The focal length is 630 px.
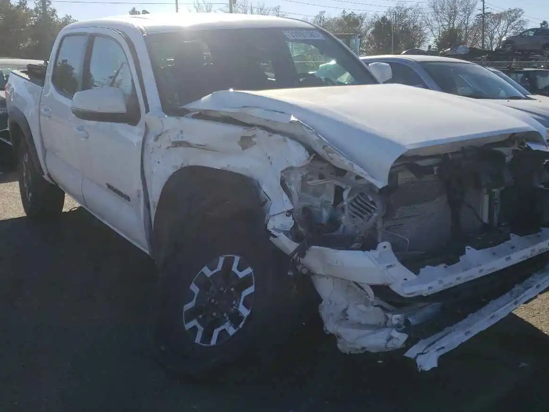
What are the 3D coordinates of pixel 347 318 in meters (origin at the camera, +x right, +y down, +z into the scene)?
(0.34, 0.53, 2.97)

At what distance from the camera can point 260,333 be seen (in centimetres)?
327

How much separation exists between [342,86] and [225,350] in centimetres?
207

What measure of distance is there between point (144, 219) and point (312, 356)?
1358mm

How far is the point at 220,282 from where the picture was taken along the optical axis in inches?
135

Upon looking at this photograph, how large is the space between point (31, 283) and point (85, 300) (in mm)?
643

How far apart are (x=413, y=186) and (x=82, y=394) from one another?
211cm

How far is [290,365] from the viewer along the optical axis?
3.77 meters

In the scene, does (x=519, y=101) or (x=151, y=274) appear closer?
(x=151, y=274)

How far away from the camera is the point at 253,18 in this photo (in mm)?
4963

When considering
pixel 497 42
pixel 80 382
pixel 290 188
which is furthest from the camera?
pixel 497 42

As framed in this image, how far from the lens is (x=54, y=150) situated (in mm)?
5732

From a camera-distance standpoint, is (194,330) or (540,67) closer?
(194,330)

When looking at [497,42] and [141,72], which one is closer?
[141,72]

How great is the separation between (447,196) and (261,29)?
210 cm

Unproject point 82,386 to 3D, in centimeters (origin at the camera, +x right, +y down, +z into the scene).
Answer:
(-106, 100, 359)

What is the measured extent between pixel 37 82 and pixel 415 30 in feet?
162

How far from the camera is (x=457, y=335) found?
293 centimetres

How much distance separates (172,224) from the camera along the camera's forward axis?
3.66m

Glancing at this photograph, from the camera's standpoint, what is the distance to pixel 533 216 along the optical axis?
3857mm

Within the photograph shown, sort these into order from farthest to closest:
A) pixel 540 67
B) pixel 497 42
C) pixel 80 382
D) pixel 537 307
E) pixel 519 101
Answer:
pixel 497 42
pixel 540 67
pixel 519 101
pixel 537 307
pixel 80 382

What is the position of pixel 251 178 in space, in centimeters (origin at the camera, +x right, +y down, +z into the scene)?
(-12, -14, 329)

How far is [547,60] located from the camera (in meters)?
27.1
